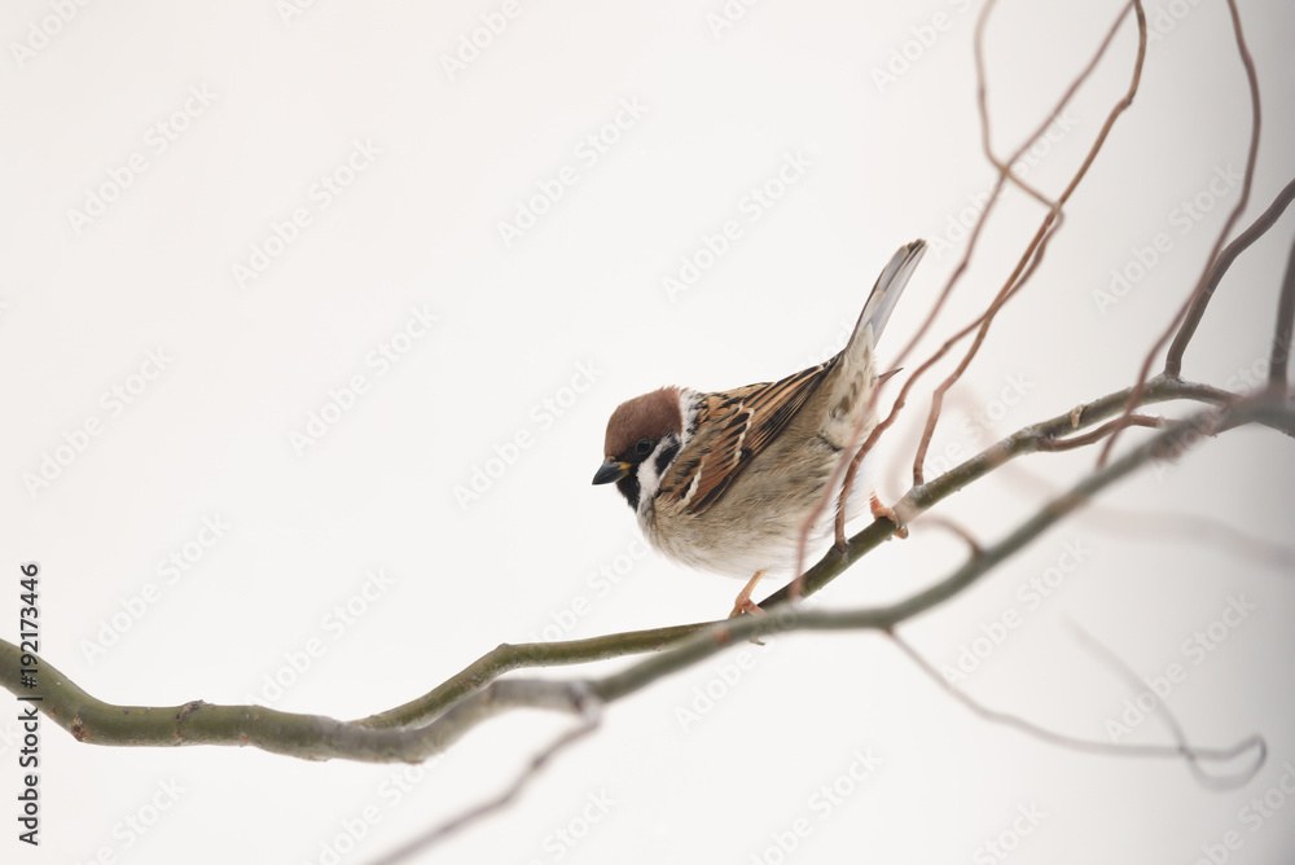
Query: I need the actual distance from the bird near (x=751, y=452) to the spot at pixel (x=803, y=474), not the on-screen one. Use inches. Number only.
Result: 0.7
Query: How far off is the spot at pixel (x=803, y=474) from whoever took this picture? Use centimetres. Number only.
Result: 34.1
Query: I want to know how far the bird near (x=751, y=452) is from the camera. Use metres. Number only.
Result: 0.350
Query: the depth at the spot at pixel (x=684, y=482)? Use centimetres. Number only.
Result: 35.8
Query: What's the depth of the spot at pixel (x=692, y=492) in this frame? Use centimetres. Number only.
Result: 35.4
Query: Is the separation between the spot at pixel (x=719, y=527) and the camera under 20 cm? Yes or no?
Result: No
